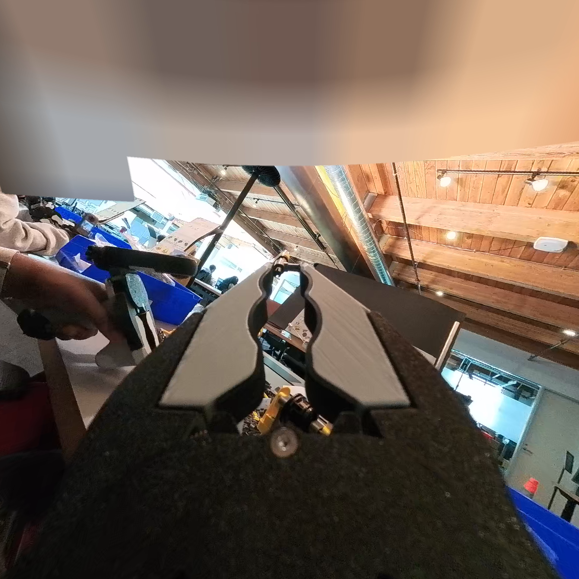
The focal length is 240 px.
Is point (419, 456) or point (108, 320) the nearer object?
point (419, 456)

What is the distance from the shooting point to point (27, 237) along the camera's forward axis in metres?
0.765

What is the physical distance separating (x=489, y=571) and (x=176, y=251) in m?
1.384

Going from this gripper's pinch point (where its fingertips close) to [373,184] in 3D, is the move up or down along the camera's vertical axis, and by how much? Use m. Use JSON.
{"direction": "up", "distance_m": 1.687}

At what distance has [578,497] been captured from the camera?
273.3cm

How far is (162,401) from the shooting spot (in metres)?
0.064

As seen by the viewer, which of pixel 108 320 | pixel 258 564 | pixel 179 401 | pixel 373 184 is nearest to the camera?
pixel 258 564

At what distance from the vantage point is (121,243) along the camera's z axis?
1.289m

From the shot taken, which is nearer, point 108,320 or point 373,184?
point 108,320

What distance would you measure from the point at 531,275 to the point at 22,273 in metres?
5.223

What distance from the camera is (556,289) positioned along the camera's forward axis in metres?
3.475

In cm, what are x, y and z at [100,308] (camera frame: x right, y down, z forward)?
(-22.9, 2.2, 29.5)

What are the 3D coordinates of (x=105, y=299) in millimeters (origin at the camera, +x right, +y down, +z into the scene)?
(-230, 12, 304)

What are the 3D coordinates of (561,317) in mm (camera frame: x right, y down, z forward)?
(4719, 494, 4207)

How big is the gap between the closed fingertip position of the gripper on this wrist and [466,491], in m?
0.123

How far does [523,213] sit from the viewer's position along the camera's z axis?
2932 millimetres

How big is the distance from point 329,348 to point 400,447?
0.032m

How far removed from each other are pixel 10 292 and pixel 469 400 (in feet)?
17.892

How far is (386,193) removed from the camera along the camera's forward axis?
3.990m

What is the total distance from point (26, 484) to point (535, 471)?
7.925m

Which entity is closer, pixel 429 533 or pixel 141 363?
pixel 429 533

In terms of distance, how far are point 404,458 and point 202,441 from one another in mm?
42

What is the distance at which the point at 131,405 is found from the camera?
6.3 centimetres

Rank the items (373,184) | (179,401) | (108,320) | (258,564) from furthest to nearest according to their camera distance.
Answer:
(373,184) > (108,320) > (179,401) > (258,564)

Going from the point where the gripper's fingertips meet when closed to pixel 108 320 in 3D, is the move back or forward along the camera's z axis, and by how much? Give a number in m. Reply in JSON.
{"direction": "forward", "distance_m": 0.142}

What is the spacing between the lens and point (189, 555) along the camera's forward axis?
38mm

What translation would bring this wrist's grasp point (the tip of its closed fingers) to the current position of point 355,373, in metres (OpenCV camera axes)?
(0.019, 0.039, -0.081)
